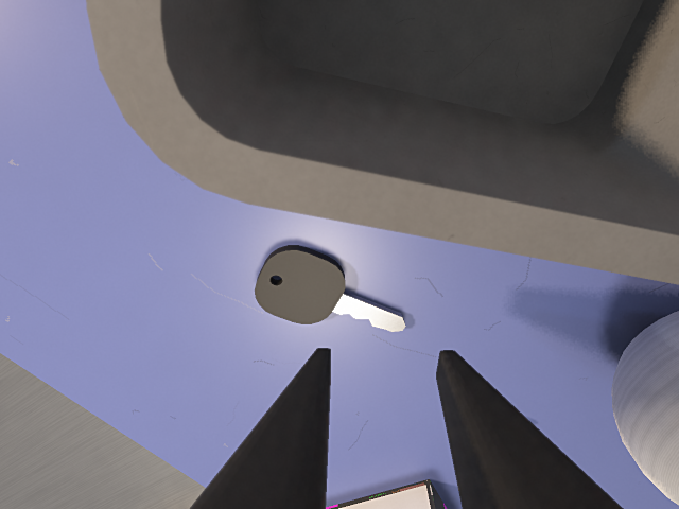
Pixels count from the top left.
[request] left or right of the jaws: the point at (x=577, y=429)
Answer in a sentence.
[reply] To center on the point at (x=577, y=429), the arm must translate right.
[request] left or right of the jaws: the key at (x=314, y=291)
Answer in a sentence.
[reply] To center on the key at (x=314, y=291), the arm must translate left.
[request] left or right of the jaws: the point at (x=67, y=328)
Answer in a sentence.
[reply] To center on the point at (x=67, y=328), the arm must translate left.
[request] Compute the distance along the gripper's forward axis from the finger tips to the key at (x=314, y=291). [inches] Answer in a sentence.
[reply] The fingertips would come level with the key at (x=314, y=291) after a forward move of 1.6 in.
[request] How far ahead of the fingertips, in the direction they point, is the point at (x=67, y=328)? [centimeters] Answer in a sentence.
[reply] The gripper's remaining advance to be level with the point at (x=67, y=328) is 4.0 cm.
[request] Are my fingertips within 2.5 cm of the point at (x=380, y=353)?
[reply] no
